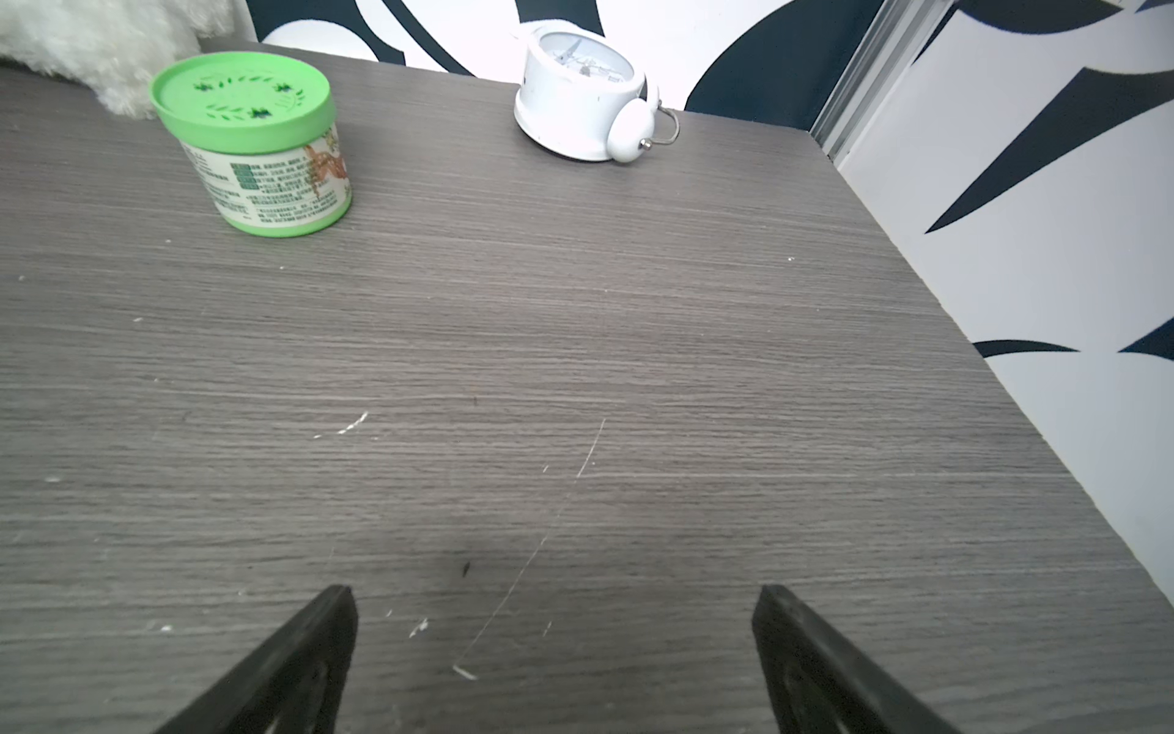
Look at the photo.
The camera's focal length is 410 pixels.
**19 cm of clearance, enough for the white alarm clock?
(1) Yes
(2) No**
(1)

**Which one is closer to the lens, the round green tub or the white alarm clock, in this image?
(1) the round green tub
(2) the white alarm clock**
(1)

